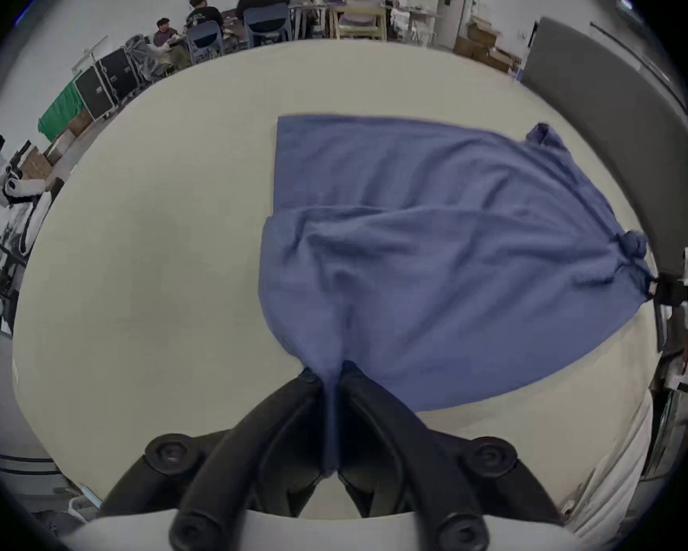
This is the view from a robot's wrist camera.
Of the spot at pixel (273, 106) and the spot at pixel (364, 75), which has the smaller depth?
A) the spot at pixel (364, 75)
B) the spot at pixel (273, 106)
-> B
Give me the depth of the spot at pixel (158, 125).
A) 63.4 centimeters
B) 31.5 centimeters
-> B
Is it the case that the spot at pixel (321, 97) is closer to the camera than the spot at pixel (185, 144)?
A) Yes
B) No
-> B
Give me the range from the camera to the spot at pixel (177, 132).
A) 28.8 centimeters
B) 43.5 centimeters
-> A
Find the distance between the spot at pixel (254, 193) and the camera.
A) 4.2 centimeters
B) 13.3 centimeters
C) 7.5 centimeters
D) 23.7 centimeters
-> D
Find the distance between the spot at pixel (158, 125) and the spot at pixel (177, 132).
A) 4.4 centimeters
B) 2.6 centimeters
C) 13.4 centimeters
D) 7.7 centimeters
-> C
